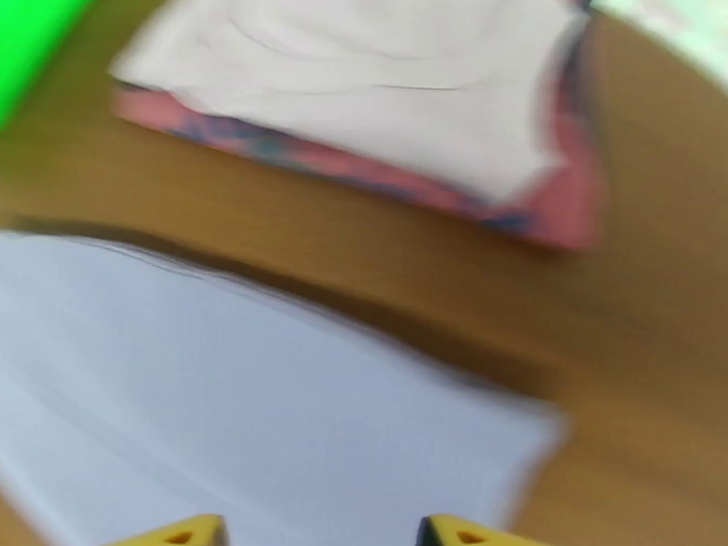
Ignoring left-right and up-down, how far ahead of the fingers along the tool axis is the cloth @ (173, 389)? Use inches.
5.5 inches or so.
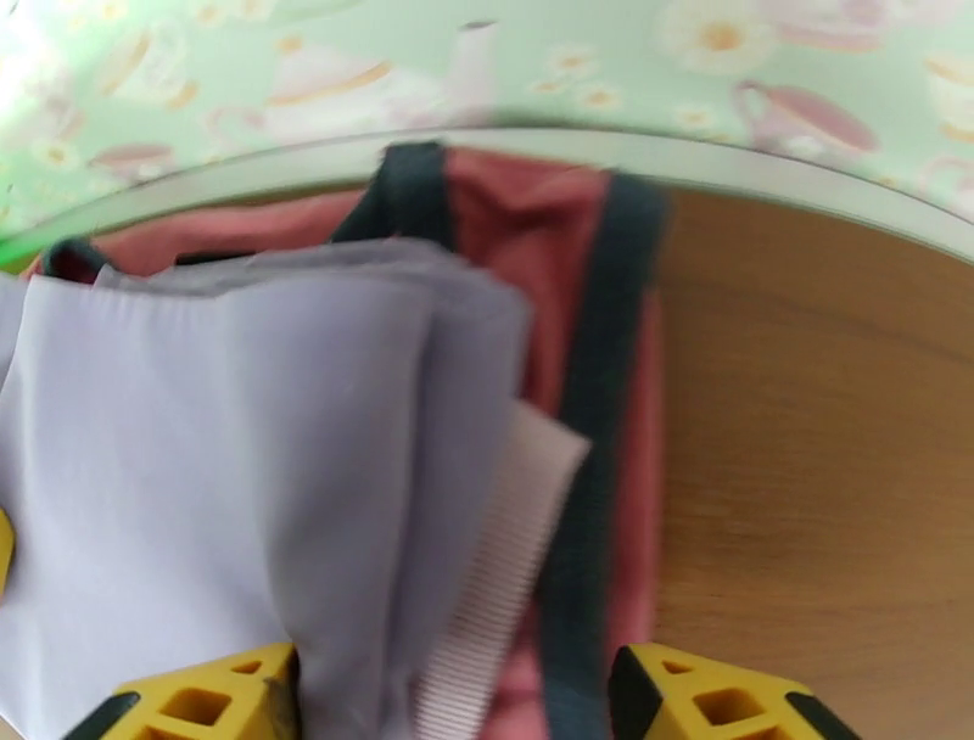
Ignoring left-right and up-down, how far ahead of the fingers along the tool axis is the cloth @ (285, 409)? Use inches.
0.6 inches or so.
